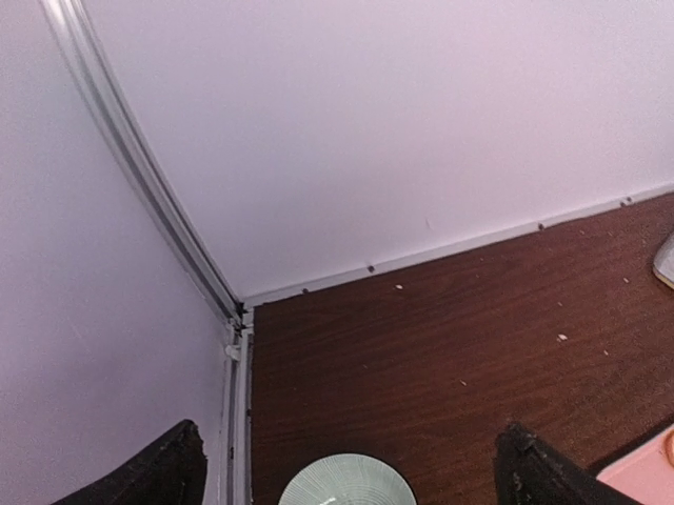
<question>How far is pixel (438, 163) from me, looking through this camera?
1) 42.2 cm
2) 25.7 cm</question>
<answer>1</answer>
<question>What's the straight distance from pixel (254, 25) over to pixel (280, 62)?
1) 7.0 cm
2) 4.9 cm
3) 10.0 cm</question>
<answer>2</answer>
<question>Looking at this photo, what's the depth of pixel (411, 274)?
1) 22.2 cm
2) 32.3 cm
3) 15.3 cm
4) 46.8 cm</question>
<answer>4</answer>
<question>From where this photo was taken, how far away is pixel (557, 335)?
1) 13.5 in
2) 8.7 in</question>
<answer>1</answer>
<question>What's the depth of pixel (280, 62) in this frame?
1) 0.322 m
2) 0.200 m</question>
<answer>1</answer>
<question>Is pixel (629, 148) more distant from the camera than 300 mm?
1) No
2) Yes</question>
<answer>2</answer>
